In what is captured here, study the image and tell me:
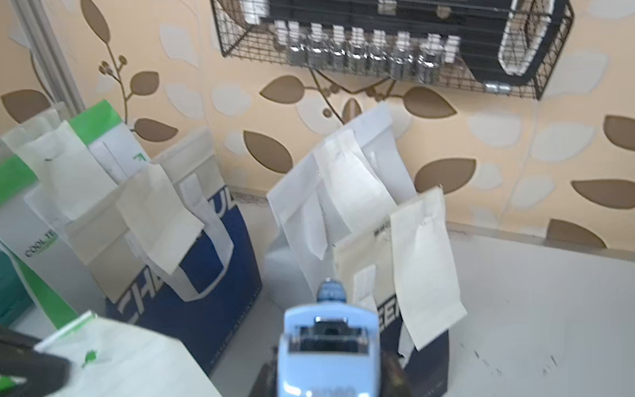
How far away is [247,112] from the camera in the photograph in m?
0.687

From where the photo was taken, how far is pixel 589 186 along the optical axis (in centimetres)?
62.0

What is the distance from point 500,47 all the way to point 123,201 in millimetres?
404

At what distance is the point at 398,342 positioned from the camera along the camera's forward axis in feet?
1.267

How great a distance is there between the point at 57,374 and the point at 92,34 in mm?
665

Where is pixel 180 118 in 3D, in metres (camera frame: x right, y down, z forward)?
(-0.269, -0.150, 0.738)

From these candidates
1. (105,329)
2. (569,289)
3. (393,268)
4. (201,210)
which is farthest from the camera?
(569,289)

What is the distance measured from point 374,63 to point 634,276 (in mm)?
542

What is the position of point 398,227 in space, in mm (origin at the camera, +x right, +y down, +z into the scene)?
(73, 23, 340)

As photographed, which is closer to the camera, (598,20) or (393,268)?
(393,268)

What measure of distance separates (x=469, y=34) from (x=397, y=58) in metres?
0.075

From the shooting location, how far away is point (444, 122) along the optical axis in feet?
2.036

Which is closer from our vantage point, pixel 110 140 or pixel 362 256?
pixel 362 256

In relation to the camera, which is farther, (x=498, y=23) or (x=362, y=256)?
(x=498, y=23)

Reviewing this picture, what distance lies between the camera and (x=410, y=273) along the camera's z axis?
36.9 cm

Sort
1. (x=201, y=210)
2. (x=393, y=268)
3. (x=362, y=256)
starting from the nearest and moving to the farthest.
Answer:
(x=362, y=256) → (x=393, y=268) → (x=201, y=210)

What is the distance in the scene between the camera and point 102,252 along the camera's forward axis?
0.359 m

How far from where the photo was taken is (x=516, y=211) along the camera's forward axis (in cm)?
68.3

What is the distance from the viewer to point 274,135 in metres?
0.701

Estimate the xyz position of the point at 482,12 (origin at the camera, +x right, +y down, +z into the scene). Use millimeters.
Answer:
(163, -172, 359)

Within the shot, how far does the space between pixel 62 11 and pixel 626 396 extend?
102.0 cm

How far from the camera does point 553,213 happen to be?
0.666 m

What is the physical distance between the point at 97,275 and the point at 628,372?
24.95 inches
